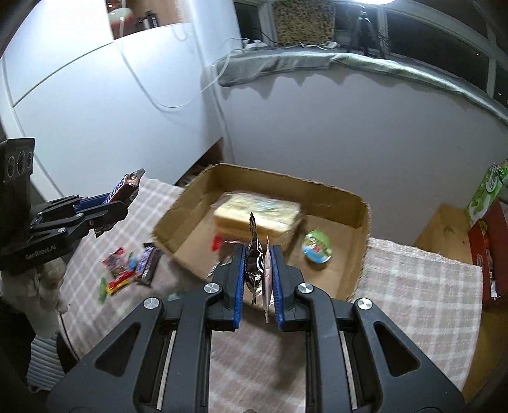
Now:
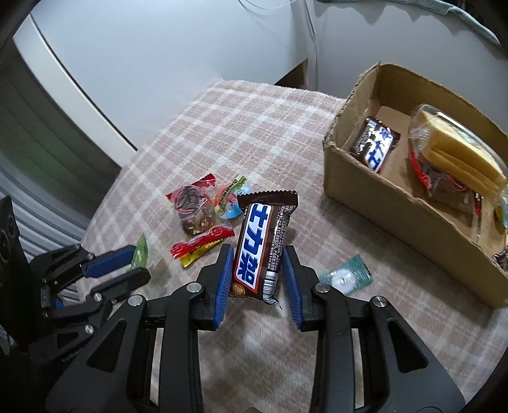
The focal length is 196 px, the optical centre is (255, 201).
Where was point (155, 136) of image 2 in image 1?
hidden
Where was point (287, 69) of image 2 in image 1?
[202, 150]
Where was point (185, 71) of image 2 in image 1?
[117, 171]
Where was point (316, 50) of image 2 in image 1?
[227, 129]
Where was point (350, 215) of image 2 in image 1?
[182, 268]
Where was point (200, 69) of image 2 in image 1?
[127, 168]
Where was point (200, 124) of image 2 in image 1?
hidden
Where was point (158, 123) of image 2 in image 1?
hidden
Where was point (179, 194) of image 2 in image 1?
[107, 258]
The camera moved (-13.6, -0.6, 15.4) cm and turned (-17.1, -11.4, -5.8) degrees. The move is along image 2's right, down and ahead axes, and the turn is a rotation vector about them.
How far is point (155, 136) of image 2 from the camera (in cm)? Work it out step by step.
Same point in image 1: hidden, so can't triangulate
Depth ~ 28.8 cm
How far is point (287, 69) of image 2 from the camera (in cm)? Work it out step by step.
Same point in image 1: (202, 150)
Lens distortion: too large to triangulate
Depth ~ 50.0 cm
